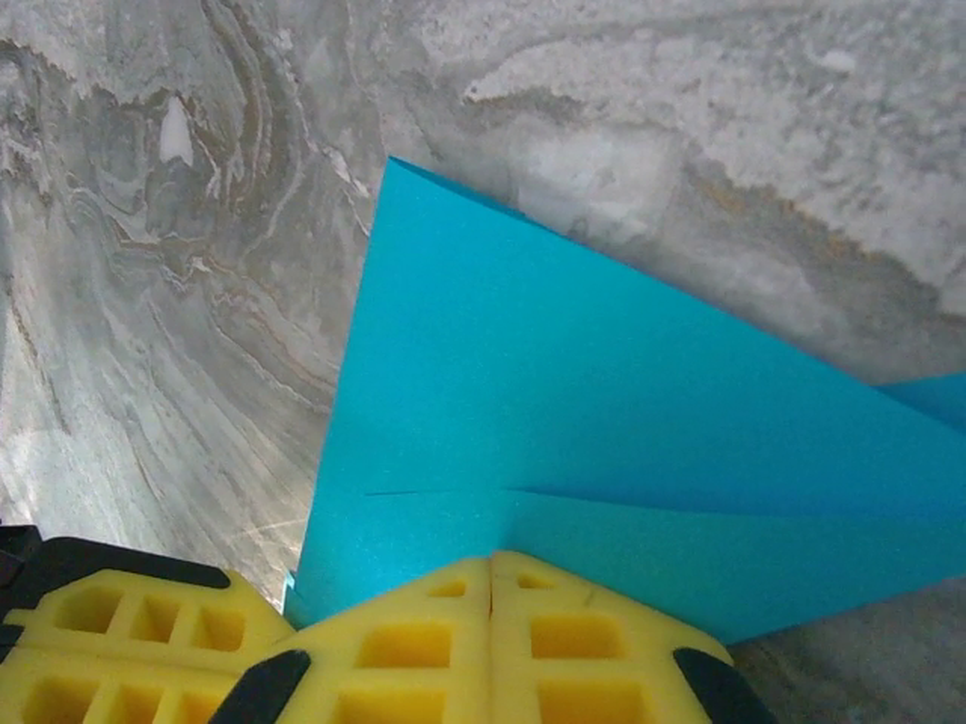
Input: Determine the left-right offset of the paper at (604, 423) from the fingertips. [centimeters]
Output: 1.5 right
